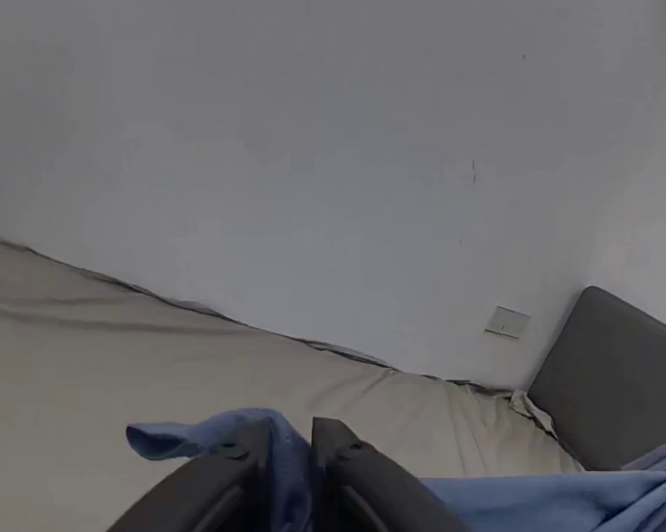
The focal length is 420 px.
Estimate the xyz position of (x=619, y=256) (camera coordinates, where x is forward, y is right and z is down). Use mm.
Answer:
(1390, 1109, -23)

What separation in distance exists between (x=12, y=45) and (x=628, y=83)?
194.3 cm

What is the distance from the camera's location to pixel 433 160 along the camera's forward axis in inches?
44.52

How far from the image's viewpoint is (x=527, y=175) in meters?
1.209

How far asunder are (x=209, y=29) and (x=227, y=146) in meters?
0.306

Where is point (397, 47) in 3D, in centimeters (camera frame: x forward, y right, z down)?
(100.2, 18.0, -57.3)

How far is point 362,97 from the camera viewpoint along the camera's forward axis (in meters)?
1.030

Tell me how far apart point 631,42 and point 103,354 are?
1872 mm

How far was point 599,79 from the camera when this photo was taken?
114.9 cm

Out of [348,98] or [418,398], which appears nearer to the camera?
[348,98]

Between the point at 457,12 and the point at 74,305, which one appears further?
the point at 457,12

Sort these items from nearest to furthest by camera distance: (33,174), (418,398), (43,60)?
(43,60)
(33,174)
(418,398)

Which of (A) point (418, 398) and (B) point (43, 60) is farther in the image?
(A) point (418, 398)

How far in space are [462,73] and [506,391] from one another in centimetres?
112.3

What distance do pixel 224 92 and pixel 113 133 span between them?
0.304 meters

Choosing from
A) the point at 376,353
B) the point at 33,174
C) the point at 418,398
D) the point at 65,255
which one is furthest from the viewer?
the point at 376,353

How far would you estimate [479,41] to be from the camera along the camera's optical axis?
1.038 metres

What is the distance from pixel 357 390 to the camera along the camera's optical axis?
1.092 m

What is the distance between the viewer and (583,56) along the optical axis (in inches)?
43.79

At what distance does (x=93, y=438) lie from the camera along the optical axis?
1.815ft

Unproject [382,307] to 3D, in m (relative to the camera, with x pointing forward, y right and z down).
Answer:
(1.258, 0.151, 0.127)

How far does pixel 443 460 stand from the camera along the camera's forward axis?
921mm

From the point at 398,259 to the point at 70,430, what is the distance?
0.943m
